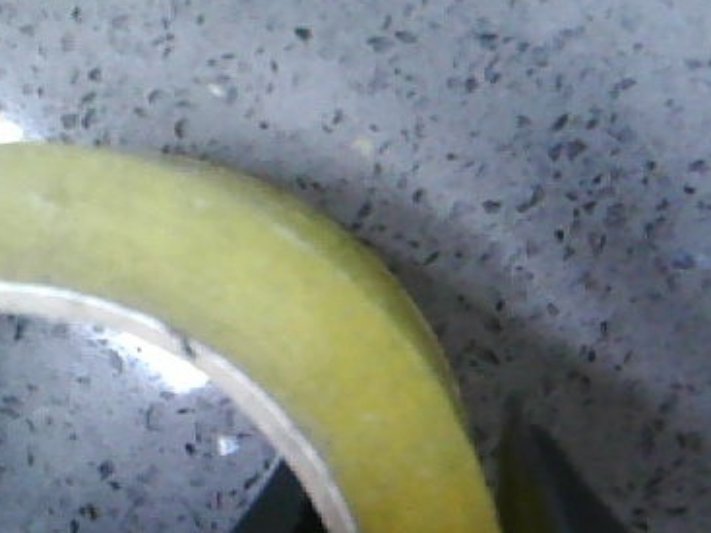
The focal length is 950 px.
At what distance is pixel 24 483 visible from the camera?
0.15m

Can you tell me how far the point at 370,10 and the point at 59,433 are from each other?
3.21 inches

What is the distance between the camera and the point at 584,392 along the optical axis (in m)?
0.15

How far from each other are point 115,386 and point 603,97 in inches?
3.50

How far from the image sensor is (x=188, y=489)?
15.2 centimetres

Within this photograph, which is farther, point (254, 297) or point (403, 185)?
point (403, 185)

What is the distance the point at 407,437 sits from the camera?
0.316 ft

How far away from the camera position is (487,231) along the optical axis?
0.491 feet

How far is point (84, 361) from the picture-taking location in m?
0.15

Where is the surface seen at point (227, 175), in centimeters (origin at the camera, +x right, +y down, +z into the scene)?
(-1.7, -1.2, 12.8)

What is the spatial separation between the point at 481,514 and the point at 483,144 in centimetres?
6.8

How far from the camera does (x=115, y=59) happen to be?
0.487 ft

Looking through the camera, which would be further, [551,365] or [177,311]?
[551,365]

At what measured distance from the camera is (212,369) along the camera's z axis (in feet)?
0.31

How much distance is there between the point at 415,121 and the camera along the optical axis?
14.9 centimetres

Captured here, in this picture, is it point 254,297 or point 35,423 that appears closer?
point 254,297

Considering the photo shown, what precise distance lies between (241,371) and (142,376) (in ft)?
0.20

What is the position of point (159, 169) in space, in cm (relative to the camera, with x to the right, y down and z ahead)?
(-1.9, -1.0, 9.6)

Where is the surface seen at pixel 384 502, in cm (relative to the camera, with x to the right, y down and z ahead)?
(0.3, 2.4, 9.6)

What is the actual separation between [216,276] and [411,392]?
0.02 meters
